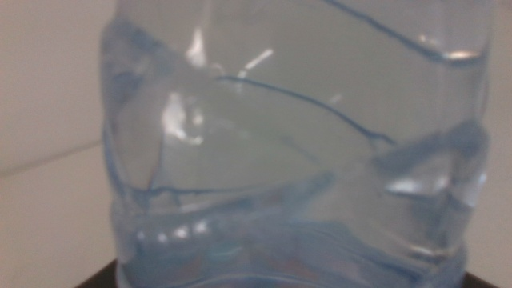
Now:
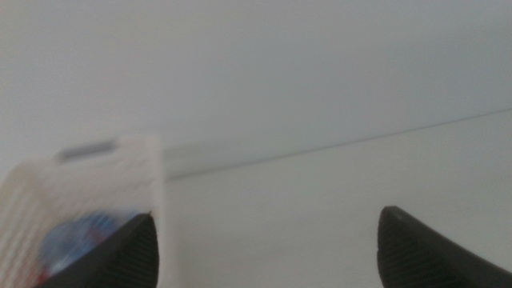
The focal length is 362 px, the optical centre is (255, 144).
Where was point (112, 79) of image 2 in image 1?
out of view
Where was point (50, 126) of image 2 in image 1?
out of view
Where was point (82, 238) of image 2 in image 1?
out of view
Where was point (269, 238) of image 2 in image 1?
out of view
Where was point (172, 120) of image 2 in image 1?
out of view
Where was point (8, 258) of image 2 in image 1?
out of view
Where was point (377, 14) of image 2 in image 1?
out of view
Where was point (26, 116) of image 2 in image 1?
out of view
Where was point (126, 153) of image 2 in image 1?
out of view
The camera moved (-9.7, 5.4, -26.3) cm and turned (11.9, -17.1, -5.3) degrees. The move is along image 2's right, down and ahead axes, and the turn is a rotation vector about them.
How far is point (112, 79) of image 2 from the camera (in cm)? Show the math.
Same point in image 1: out of view, so can't triangulate
Depth ≈ 52.3 cm
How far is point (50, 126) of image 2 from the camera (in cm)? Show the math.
Same point in image 1: out of view, so can't triangulate
Depth ≈ 54.1 cm
